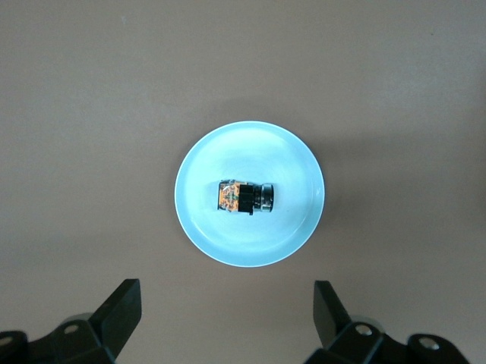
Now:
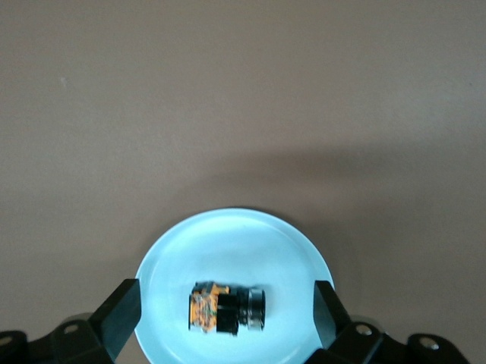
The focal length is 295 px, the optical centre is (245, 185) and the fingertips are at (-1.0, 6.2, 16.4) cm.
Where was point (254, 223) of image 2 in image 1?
[267, 135]
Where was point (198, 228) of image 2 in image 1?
[224, 137]
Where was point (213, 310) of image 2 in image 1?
[236, 195]
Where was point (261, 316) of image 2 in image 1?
[271, 201]
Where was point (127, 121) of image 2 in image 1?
[172, 54]
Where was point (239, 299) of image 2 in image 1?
[255, 189]
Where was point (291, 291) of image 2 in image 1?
[292, 189]
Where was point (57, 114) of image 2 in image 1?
[117, 46]
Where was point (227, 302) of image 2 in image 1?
[246, 190]
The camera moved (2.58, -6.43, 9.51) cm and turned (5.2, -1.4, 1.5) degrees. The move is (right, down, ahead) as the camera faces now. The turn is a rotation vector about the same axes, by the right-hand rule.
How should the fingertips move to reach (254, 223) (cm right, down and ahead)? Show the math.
In image 1: (267, 135)
Lens distortion: small
Corrected for the turn = (267, 135) rotated by (-5.2, 1.4, -1.5) degrees = (273, 161)
Disparity in y = 161 - 223 = -62 px
Pixels from centre = 161 - 185 = -24 px
Depth = (focal length * move down - pixels from centre * move ahead) / disparity = (295 * (-6.43) - (-24) * 9.51) / (-62) = (-1896.85 - (-228.24)) / (-62) = -1668.61 / (-62) = 26.9 cm
Right of the camera = (x - centre x) * depth / focal length = (254 - 245) * 26.9 / 295 = 0.8 cm
Down from the camera = (y - centre y) * depth / focal length = (223 - 185) * 26.9 / 295 = 3.5 cm
Offset = (right, down, depth) - fingertips = (0.8, 3.5, 26.9) - (-1.0, 6.2, 16.4) = (1.8, -2.7, 10.5) cm
Between the fingers? no
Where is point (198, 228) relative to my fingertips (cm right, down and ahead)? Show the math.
In image 1: (224, 137)
Lens distortion: small
Corrected for the turn = (224, 137) rotated by (-5.2, 1.4, -1.5) degrees = (231, 165)
Disparity in y = 165 - 228 = -63 px
Pixels from centre = 165 - 185 = -20 px
Depth = (focal length * move down - pixels from centre * move ahead) / disparity = (295 * (-6.43) - (-20) * 9.51) / (-63) = (-1896.85 - (-190.2)) / (-63) = -1706.65 / (-63) = 27.1 cm
Right of the camera = (x - centre x) * depth / focal length = (198 - 245) * 27.1 / 295 = -4.3 cm
Down from the camera = (y - centre y) * depth / focal length = (228 - 185) * 27.1 / 295 = 4.0 cm
Offset = (right, down, depth) - fingertips = (-4.3, 4.0, 27.1) - (-1.0, 6.2, 16.4) = (-3.3, -2.2, 10.7) cm
Between the fingers? no
